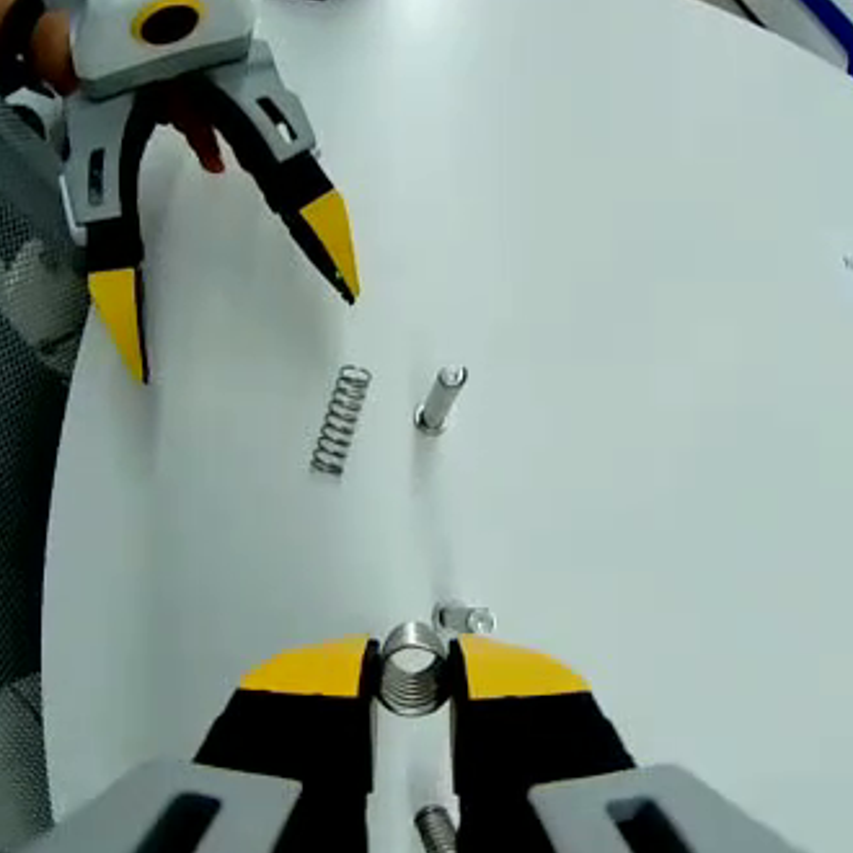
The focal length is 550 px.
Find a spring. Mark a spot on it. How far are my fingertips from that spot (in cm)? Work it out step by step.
Where the fingertips would meet: at (431, 632), depth ~ 12.5 cm
Spring: at (334, 443), depth ~ 25.8 cm
Ahead = object depth - fingertip depth = 25.8 - 12.5 = 13.3 cm
Right of the fingertips ~ -4.3 cm
Down from the fingertips ~ -3.3 cm
Straight-line distance = sqrt(ahead**2 + right**2 + down**2) = sqrt(13.3**2 + (-4.3)**2 + (-3.3)**2) = 14.4 cm
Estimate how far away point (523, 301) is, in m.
0.305
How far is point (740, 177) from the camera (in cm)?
39.2
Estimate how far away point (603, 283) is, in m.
0.319
